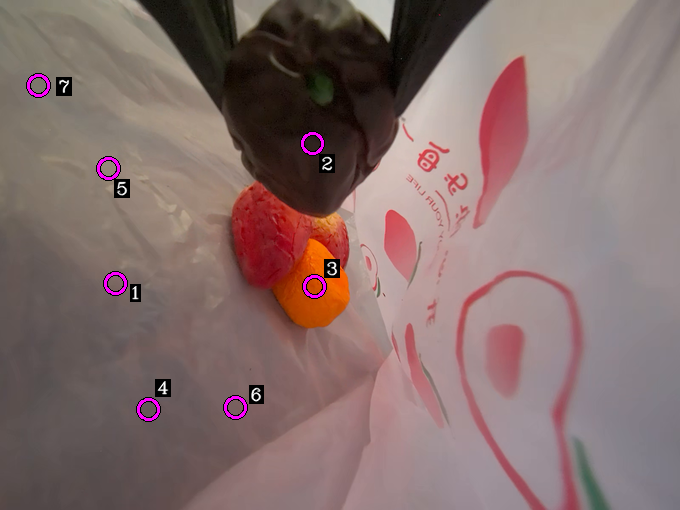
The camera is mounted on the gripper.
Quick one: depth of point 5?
The depth of point 5 is 118 millimeters.
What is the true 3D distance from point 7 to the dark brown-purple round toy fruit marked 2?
Point 7 and the dark brown-purple round toy fruit marked 2 sit about 120 millimeters from each other.
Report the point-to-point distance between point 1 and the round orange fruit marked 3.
The real-world distance between point 1 and the round orange fruit marked 3 is approximately 104 millimeters.
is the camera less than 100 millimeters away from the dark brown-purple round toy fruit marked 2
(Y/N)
Y
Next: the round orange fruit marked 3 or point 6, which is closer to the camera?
Measured from the camera, the closer of the round orange fruit marked 3 and point 6 is point 6.
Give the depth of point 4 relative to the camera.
The distance between the camera and point 4 comes out to 93 millimeters.
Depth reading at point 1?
From where the picture was taken, point 1 is about 101 millimeters away.
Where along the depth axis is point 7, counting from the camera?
Seen from the camera, point 7 lies at a depth of 105 millimeters.
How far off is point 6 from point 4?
A string stretched from point 4 to point 6 would measure 41 millimeters.
